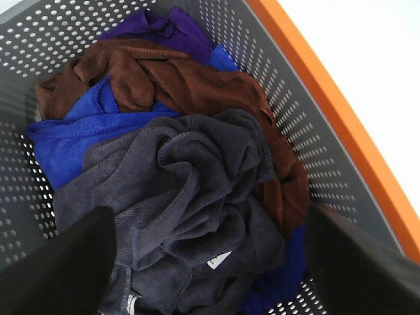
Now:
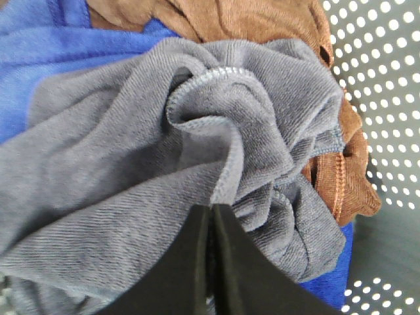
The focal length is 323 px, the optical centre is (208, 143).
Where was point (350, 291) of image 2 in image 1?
[305, 285]
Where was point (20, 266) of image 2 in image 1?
hidden
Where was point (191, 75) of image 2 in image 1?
[169, 137]
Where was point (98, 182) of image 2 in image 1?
[119, 202]
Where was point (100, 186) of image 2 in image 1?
[120, 204]
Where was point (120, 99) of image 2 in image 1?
[127, 154]
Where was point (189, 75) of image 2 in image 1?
[168, 137]
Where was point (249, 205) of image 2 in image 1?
[205, 214]
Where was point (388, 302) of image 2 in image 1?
hidden
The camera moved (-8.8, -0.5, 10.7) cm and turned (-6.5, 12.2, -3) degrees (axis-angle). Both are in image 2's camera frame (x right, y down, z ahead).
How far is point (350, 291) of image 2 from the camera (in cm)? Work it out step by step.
In image 1: (305, 285)
Lens distortion: small
Without the rotation = (305, 285) rotated by (6.5, -12.2, 3) degrees = (225, 242)
Parallax in x = 225 − 350 = -125 px
Pixels from centre = 225 − 208 = 17 px
Depth = (focal length × move right − pixels from centre × move ahead) / parallax = (323 × (-8.8) − 17 × 10.7) / (-125) = (-2842.4 − 181.9) / (-125) = -3024.3 / (-125) = 24.2 cm
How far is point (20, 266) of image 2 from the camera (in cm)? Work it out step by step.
In image 1: hidden, so can't triangulate
Depth ≈ 16.9 cm
